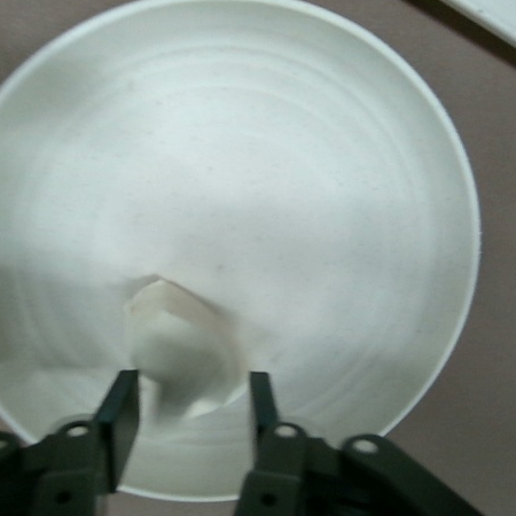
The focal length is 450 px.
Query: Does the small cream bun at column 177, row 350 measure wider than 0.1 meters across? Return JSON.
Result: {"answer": false}
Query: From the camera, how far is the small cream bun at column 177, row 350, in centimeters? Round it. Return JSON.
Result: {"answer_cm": 17}
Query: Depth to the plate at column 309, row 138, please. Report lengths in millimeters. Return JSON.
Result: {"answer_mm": 169}
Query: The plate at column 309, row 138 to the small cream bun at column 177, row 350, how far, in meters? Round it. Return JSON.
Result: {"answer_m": 0.10}
